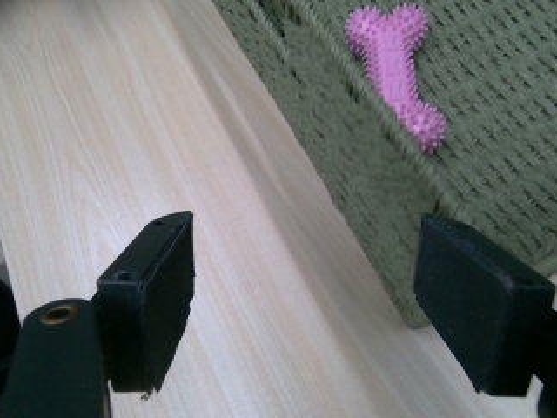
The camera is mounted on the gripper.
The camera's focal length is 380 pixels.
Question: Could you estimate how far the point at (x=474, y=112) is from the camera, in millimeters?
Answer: Estimated at 265 millimeters.

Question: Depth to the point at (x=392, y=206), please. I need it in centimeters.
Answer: 16.5 centimeters from the camera.

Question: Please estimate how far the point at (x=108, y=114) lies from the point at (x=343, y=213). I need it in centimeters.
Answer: It's about 20.9 centimeters.

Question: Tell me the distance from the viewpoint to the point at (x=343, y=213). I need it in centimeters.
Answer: Its depth is about 24.5 centimeters.

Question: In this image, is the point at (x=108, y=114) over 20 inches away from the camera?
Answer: No.

